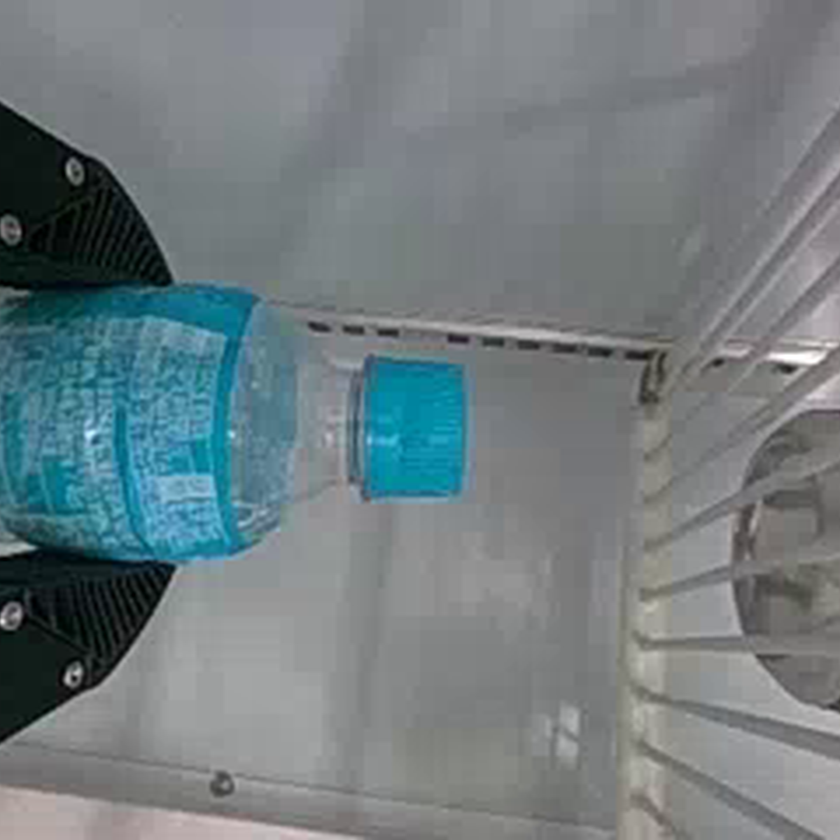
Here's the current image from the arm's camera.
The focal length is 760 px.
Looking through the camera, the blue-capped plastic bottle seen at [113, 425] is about 15 cm away.
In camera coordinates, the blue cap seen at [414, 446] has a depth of 17 cm.
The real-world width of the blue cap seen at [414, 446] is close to 2 cm.
